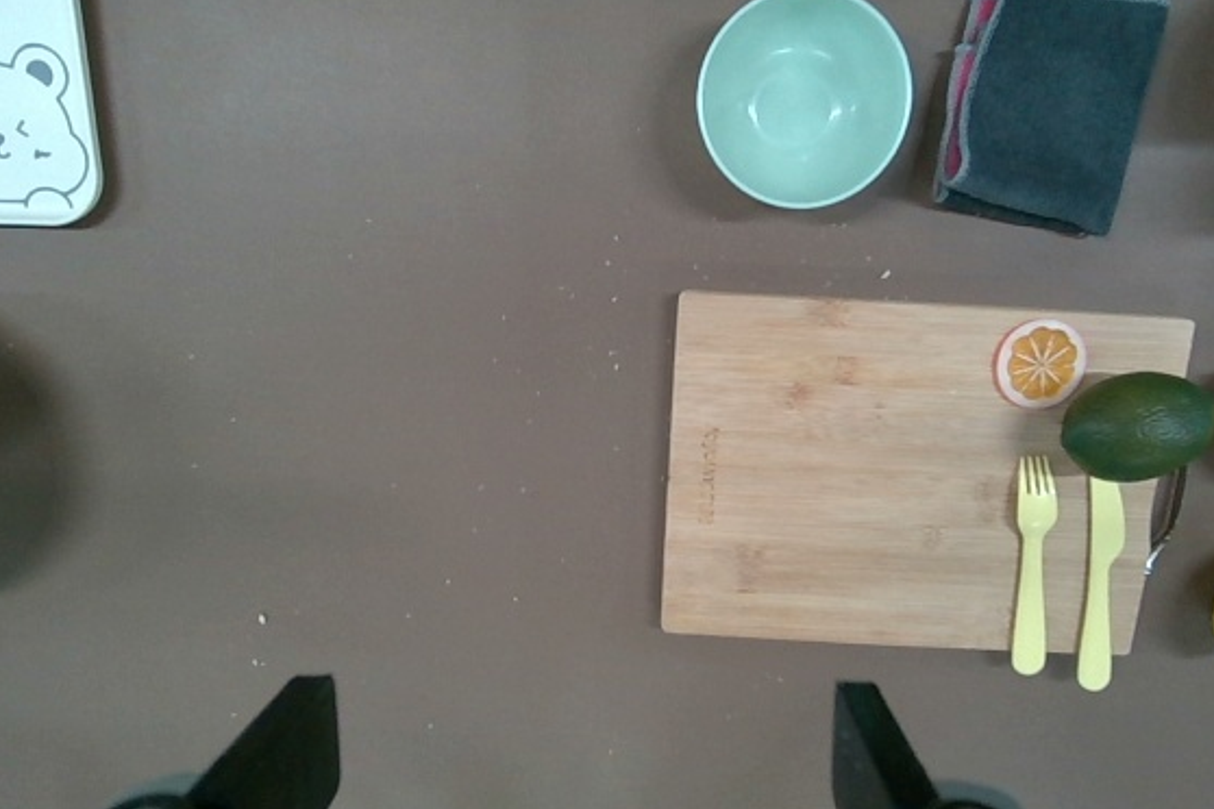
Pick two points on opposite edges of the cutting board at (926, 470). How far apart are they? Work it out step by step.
True size ≈ 23.9 cm
Edges: (917, 648), (935, 304)
Size in pixels = √((935 - 917)² + (648 - 304)²) = 344 px
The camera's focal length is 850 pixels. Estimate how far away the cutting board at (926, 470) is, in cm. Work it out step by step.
Depth = focal length · true size / size in pixels = 850 · 23.9 / 344 = 59.1 cm
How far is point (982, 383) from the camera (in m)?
0.540
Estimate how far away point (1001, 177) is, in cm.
49.2
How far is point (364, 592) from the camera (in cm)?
60.4
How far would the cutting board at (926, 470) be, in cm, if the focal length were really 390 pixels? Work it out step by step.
Depth = focal length · true size / size in pixels = 390 · 23.9 / 344 = 27.1 cm
